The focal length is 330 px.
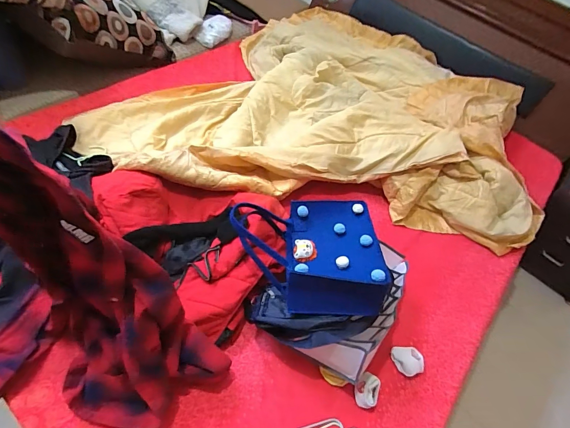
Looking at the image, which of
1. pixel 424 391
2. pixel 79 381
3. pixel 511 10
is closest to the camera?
pixel 79 381

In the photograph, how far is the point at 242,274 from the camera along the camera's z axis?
2.633 ft

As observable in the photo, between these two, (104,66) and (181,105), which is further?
(104,66)

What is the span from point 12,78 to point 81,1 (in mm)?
382

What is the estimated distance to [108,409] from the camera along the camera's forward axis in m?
0.66

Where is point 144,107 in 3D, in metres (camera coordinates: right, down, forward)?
(-0.499, -0.374, 1.177)

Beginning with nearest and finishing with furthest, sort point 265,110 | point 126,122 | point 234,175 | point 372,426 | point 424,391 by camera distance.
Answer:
point 372,426 → point 424,391 → point 234,175 → point 126,122 → point 265,110

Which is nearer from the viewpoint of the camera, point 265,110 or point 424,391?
point 424,391

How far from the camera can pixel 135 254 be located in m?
0.55

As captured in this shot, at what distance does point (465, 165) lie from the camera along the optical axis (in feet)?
3.93

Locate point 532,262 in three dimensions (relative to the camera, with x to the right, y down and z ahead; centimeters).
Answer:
(126.1, 25.2, 172.4)

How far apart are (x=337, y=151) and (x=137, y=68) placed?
971mm

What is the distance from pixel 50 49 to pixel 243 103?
726 mm

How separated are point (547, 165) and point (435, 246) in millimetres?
849

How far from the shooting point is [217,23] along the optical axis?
1.77 meters

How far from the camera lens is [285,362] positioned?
2.610ft

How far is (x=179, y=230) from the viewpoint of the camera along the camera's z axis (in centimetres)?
88.5

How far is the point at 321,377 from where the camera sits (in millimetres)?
794

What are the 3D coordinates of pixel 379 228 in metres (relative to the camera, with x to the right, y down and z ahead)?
(0.322, 0.052, 1.142)

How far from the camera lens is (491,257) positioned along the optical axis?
1149 mm

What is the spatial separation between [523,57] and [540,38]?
0.303 feet

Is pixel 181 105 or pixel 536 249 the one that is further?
pixel 536 249

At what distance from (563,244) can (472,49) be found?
102.4 cm
